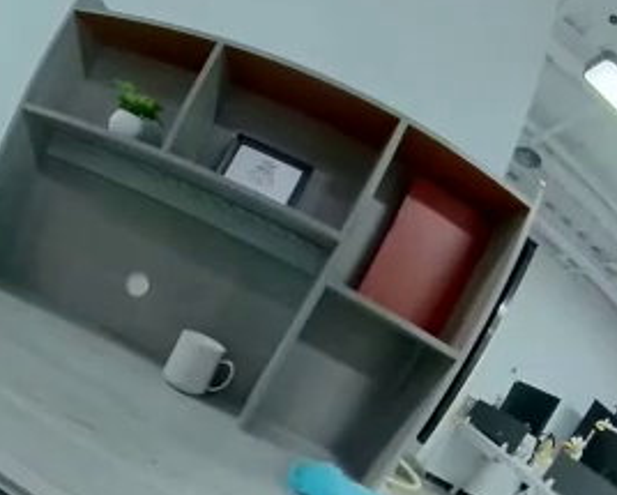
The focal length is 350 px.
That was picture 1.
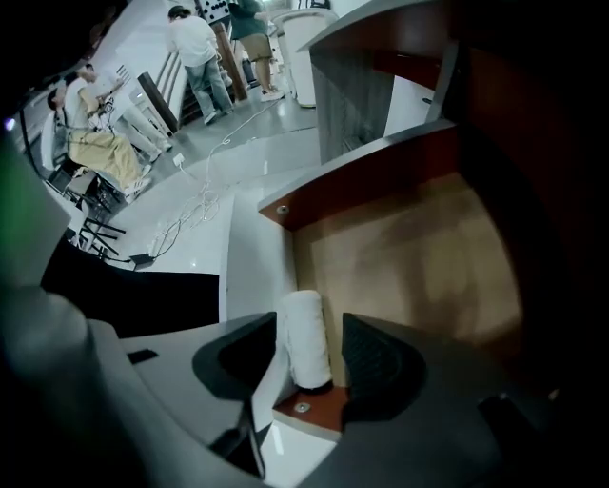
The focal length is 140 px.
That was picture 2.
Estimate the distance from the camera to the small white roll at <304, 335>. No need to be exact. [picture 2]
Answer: About 12 cm.
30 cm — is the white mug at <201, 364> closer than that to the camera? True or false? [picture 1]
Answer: False.
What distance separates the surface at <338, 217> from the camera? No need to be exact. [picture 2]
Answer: About 15 cm.
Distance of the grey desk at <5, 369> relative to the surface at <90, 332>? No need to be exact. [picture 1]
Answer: About 27 cm.
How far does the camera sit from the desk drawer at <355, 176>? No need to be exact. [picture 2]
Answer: About 11 cm.
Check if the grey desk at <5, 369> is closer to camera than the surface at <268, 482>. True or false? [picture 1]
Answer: True.
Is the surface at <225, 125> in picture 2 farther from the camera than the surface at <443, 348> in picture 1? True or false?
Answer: True.
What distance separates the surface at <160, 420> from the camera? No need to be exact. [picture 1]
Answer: About 39 cm.
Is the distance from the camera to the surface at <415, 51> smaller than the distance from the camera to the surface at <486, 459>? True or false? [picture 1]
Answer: True.
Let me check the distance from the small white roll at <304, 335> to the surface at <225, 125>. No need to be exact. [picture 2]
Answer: About 163 cm.
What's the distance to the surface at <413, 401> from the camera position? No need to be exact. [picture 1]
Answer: About 58 cm.
